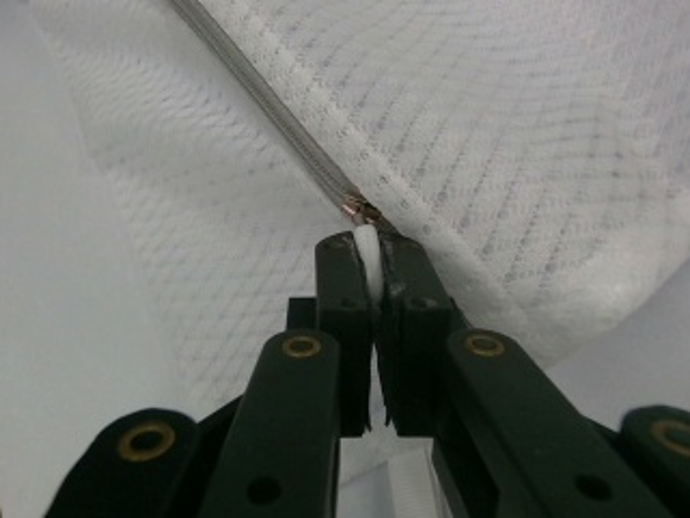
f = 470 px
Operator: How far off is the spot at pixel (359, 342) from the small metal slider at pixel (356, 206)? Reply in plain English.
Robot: approx 4.5 cm
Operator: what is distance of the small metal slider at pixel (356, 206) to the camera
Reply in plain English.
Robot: 11.3 cm from the camera.
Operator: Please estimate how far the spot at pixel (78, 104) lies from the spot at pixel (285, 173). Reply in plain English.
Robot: They're about 11.5 cm apart.
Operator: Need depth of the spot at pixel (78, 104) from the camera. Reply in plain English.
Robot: Depth: 19.1 cm.
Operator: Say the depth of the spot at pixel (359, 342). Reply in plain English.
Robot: It's about 7.7 cm away.
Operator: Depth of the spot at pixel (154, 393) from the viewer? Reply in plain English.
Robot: Somewhere near 14.1 cm.
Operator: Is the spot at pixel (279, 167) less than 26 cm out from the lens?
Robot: Yes.
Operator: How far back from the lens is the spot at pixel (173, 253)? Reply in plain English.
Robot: Close to 15.5 cm.
